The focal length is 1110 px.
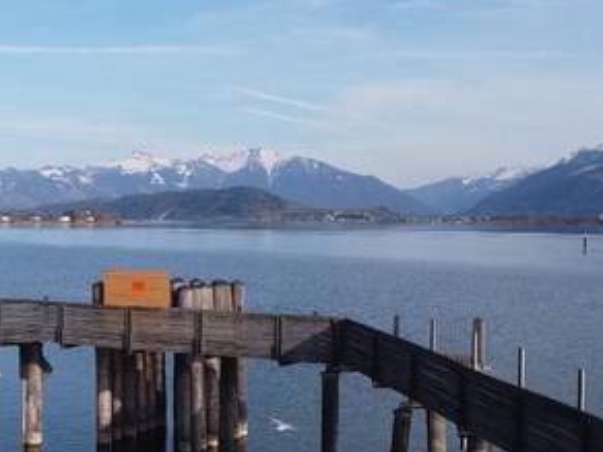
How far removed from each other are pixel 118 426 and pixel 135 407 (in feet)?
4.09

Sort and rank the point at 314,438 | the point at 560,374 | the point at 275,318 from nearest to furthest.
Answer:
1. the point at 275,318
2. the point at 314,438
3. the point at 560,374

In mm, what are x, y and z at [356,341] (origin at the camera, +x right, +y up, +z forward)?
(1696, -3666, 35325)

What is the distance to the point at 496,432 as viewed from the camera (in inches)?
1080

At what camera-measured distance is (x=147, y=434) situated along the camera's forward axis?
146 ft

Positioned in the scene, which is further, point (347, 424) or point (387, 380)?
point (347, 424)

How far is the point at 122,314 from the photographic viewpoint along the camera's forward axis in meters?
38.9

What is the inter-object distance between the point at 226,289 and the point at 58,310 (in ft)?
23.6

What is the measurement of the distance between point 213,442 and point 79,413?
11060 mm

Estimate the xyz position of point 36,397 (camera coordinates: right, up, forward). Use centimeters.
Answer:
(-996, -647, 4073)

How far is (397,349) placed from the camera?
32649 millimetres

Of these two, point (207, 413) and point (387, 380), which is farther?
point (207, 413)

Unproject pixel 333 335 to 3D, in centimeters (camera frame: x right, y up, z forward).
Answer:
(102, -359, 3651)

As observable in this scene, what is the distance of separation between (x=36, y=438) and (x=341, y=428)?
13608mm

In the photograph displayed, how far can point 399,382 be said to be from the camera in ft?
107

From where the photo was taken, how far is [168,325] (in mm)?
38395

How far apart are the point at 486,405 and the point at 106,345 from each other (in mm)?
15773

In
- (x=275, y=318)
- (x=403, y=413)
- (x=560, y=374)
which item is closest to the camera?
(x=403, y=413)

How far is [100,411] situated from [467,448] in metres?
16.5

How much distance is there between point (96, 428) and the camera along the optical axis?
45.3 meters

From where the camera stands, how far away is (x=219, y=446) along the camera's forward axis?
1585 inches

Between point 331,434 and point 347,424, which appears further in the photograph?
point 347,424

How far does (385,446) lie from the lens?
4450cm
